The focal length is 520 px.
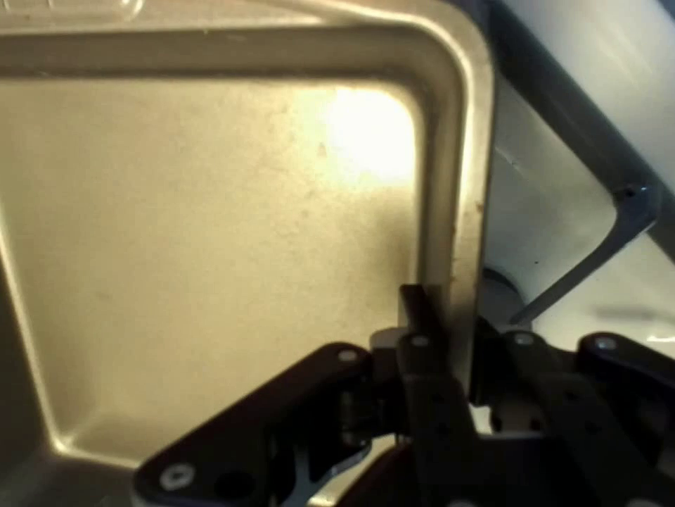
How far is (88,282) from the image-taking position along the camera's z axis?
22.3 cm

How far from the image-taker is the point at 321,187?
0.186 m

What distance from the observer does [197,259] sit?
8.17 inches

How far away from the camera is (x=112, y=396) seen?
244 millimetres

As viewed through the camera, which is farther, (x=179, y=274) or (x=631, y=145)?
(x=631, y=145)

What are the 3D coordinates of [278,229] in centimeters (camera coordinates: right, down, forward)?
(-2.2, -0.9, 19.5)

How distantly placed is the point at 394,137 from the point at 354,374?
0.298 ft

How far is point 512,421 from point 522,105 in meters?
0.178

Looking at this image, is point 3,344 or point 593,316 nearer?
point 3,344

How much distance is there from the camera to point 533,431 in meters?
0.096

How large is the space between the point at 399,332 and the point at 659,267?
0.638 ft

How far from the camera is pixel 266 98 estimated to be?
176 mm

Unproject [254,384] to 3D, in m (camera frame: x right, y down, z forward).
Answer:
(-0.037, 0.058, 0.228)

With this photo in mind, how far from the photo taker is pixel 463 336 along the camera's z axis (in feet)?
0.443

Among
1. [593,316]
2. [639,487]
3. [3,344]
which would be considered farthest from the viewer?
[593,316]

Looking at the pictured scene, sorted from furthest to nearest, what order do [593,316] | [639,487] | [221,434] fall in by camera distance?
1. [593,316]
2. [221,434]
3. [639,487]

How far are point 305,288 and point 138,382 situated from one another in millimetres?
99

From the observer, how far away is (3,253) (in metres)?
0.228

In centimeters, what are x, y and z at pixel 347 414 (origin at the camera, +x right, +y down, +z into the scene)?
(0.2, 3.7, 11.9)

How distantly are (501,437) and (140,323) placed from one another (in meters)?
0.174

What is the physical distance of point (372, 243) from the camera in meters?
0.190
